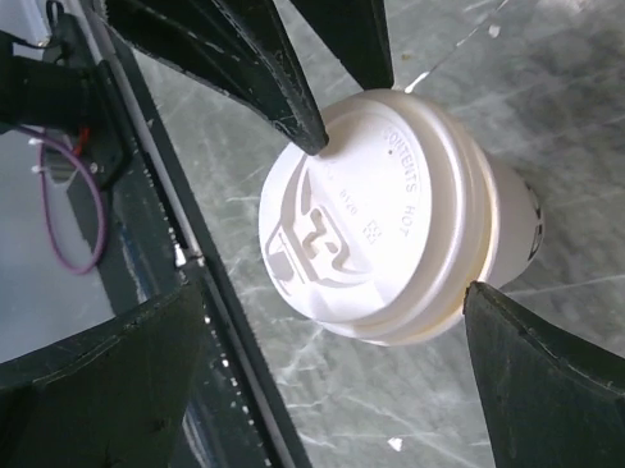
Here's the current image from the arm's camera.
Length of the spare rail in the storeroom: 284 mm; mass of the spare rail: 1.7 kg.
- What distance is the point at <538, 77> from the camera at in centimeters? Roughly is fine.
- 25 cm.
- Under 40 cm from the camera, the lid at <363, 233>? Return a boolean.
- True
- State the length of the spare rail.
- 284 mm
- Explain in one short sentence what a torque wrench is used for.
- A torque wrench is used to tighten bolts to a set torque.
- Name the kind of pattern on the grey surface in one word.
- Marbled
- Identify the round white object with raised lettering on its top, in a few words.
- A lidded disposable cup
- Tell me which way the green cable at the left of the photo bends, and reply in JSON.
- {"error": "The cable at the left is purple, not green."}
